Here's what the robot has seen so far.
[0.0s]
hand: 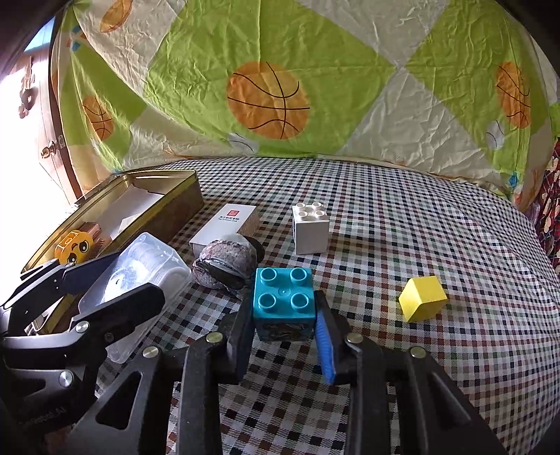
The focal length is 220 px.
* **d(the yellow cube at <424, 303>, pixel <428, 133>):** 34.5 cm.
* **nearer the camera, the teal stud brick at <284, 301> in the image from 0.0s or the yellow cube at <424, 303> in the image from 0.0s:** The teal stud brick.
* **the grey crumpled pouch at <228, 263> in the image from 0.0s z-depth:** 14.3 cm.
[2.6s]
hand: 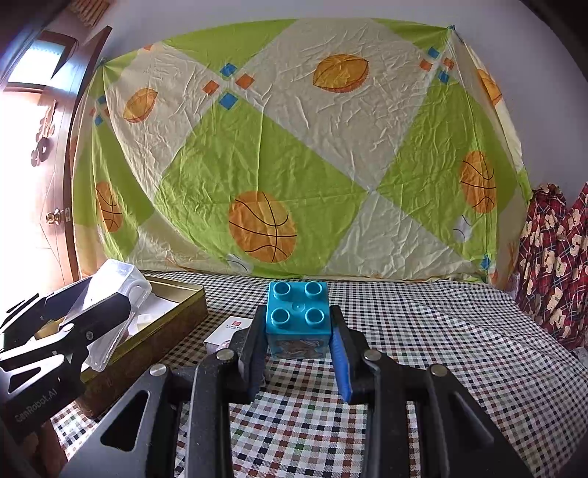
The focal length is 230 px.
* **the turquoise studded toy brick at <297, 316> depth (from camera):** 10.3 cm.
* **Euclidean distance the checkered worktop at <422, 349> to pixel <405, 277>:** 25.2 cm.
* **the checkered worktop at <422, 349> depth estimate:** 25.6 cm.
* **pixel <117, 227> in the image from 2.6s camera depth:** 52.3 cm.
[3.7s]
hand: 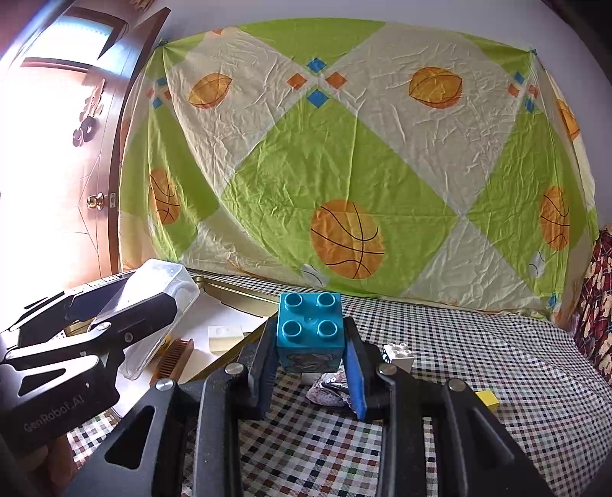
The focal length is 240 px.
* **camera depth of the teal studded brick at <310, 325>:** 10.5 cm.
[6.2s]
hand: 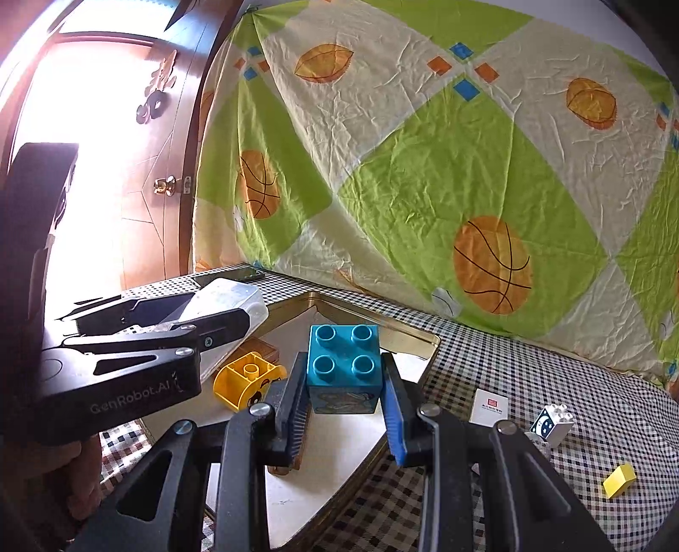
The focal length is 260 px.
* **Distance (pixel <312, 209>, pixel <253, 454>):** 50.8 cm.
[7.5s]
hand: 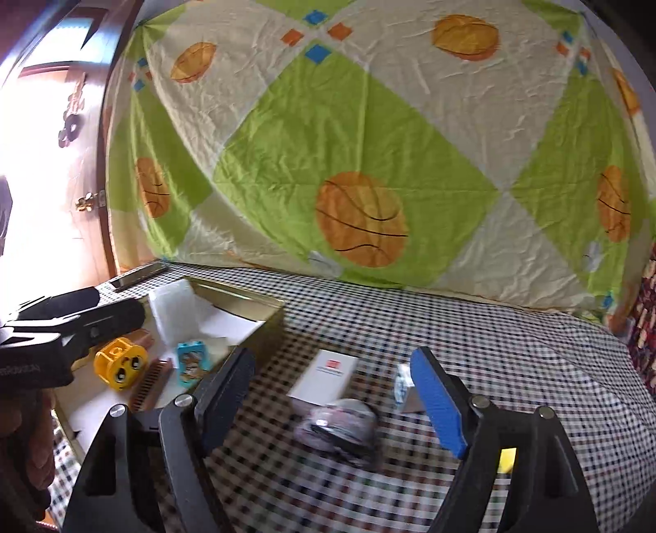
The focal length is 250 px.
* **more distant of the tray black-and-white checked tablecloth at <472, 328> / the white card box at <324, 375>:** The tray black-and-white checked tablecloth.
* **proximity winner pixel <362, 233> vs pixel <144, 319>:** Pixel <144, 319>.
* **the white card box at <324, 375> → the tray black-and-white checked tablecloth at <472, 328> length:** 24.8 cm.
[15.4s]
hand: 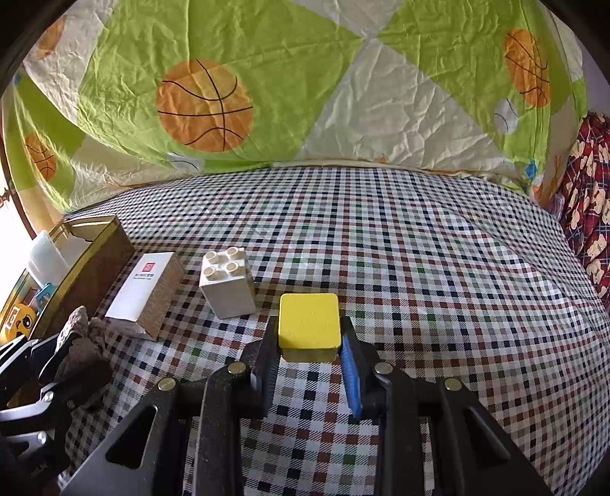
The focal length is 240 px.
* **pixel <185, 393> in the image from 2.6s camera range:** 6.1 cm.
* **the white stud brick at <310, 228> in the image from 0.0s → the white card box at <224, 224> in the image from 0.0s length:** 8.6 cm.
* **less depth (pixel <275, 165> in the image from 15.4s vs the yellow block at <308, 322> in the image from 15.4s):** The yellow block at <308, 322> in the image from 15.4s.
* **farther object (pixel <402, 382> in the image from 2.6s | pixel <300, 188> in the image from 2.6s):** Pixel <300, 188> in the image from 2.6s.
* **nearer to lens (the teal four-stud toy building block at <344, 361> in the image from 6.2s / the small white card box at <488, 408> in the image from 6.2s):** The teal four-stud toy building block.
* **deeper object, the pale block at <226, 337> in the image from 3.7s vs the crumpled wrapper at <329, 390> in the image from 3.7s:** The pale block.
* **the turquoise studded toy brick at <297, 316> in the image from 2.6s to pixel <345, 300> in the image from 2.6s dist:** 33.4 cm.
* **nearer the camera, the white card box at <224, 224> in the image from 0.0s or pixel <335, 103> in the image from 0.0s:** The white card box at <224, 224> in the image from 0.0s.
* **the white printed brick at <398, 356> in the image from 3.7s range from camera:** 23.8 cm.
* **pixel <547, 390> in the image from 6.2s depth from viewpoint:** 26.9 cm.
